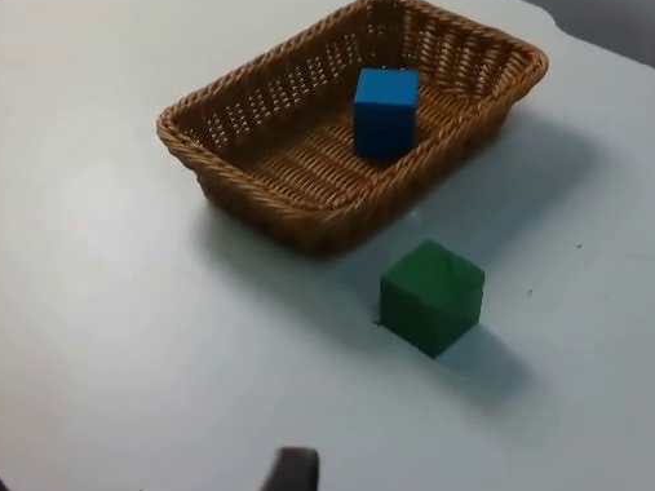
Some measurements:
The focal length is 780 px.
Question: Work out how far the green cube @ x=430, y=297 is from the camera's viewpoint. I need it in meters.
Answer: about 0.500 meters

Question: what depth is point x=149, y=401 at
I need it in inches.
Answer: about 19.9 inches

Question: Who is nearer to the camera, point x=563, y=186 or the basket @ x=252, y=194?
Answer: the basket @ x=252, y=194

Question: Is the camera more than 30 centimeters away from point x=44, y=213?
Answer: yes

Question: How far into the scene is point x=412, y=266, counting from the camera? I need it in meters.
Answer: about 0.521 meters

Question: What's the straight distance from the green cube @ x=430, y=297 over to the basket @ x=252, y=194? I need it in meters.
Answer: about 0.147 meters

